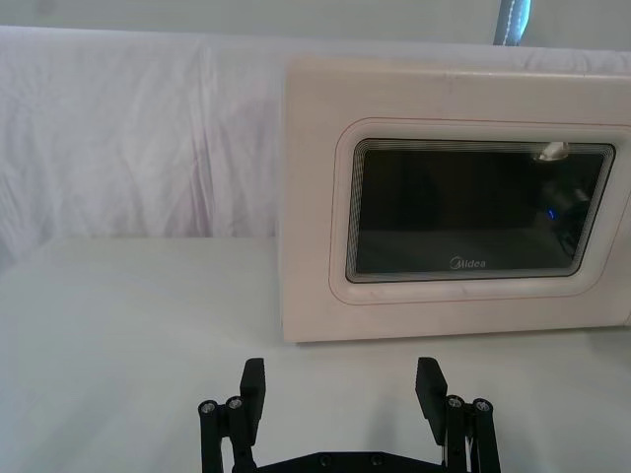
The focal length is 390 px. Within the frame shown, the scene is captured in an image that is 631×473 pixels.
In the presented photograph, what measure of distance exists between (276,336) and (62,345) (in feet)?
0.668

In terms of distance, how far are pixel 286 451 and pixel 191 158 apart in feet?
1.634

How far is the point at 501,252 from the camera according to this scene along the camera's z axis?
35.4 cm

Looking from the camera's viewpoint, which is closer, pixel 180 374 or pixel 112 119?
pixel 180 374

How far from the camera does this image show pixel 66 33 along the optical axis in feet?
1.877

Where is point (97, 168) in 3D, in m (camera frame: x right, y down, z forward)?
(-0.359, -0.112, 0.629)

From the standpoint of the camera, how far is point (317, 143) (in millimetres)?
284

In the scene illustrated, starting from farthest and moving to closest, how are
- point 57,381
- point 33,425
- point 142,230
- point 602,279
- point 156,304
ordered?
point 142,230 > point 156,304 > point 602,279 > point 57,381 > point 33,425

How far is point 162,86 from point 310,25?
386mm

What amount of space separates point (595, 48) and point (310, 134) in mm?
972

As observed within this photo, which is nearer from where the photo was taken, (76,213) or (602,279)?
(602,279)

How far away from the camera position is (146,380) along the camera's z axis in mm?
330

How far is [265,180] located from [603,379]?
1.703ft

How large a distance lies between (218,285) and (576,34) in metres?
0.975

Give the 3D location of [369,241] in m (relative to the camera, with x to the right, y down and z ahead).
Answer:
(0.043, 0.004, 0.329)

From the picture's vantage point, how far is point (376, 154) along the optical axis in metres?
0.297

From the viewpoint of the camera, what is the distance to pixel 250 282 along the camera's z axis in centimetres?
49.3

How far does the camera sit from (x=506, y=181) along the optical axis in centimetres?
32.6

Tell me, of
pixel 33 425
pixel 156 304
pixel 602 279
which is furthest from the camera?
pixel 156 304

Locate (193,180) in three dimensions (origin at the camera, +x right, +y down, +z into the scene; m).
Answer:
(-0.208, -0.094, 0.651)

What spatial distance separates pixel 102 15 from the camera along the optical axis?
2.541 feet

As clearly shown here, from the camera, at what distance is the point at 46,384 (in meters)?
0.322

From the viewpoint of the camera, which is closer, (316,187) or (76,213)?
(316,187)
